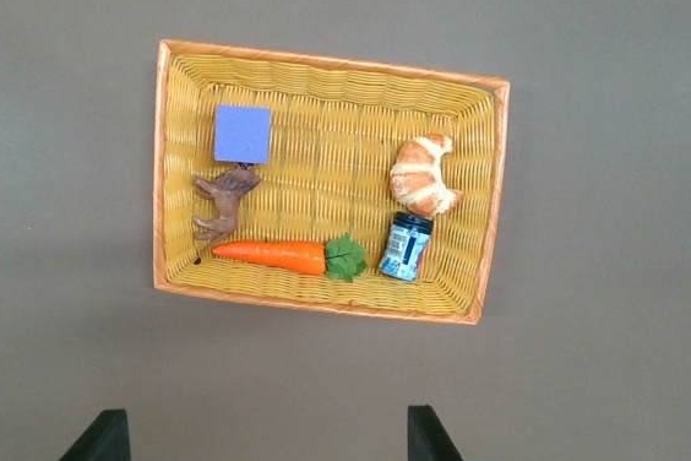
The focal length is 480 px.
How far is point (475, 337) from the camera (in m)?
0.618
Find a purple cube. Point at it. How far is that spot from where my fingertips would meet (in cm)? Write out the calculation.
Where the fingertips would meet: pixel (270, 413), depth ≈ 16.4 cm
Purple cube: pixel (243, 128), depth ≈ 51.9 cm
Forward = object depth − fingertip depth = 51.9 − 16.4 = 35.5 cm
Right of the fingertips ≈ -5.4 cm
Down from the fingertips ≈ -18.3 cm
Distance = √(forward² + right² + down²) = √(35.5² + (-5.4)² + (-18.3)²) = 40.3 cm
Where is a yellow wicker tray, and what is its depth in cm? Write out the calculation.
Location: (343, 113)
Edges: (155, 166), (498, 203)
Size in pixels = √((498 − 155)² + (203 − 166)²) = 345 px
Real size ≈ 39.0 cm
Distance from the camera = focal length × real size / size in pixels = 480 × 39.0 / 345 = 54.3 cm
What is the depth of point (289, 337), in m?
0.616
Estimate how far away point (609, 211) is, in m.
0.595
